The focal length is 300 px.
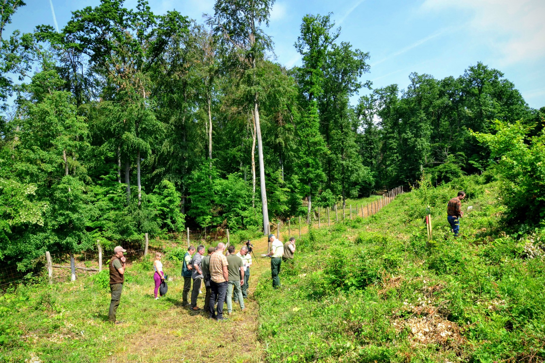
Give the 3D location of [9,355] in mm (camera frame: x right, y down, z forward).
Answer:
(-4483, 2979, 5082)

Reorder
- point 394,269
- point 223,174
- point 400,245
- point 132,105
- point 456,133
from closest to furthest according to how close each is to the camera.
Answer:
1. point 394,269
2. point 400,245
3. point 132,105
4. point 223,174
5. point 456,133

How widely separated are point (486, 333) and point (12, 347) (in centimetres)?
807

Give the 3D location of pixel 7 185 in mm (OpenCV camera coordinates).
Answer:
(-12929, 199, 14523)

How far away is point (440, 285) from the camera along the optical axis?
5.75 metres

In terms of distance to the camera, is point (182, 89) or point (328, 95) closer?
point (182, 89)

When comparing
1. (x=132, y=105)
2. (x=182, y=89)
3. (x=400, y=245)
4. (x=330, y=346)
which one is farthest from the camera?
(x=182, y=89)

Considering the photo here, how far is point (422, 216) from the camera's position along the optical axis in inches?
579

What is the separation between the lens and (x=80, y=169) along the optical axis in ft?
58.0

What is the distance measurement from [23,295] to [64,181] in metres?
7.76

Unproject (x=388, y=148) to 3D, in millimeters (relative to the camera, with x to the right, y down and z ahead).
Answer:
(19022, -5417, 48656)

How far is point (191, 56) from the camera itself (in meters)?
24.2

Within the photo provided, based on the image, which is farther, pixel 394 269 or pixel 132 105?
pixel 132 105

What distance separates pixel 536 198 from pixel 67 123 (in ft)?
67.2

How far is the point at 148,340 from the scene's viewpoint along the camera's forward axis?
22.3 feet

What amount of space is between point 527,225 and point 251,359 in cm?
769

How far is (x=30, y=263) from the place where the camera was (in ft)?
50.9

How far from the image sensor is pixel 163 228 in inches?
937

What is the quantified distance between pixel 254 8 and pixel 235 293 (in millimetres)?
20046

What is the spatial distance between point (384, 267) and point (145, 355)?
5.50 m

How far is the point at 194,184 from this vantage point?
25141 millimetres

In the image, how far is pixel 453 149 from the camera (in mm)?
45250

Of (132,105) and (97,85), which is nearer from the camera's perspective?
(132,105)
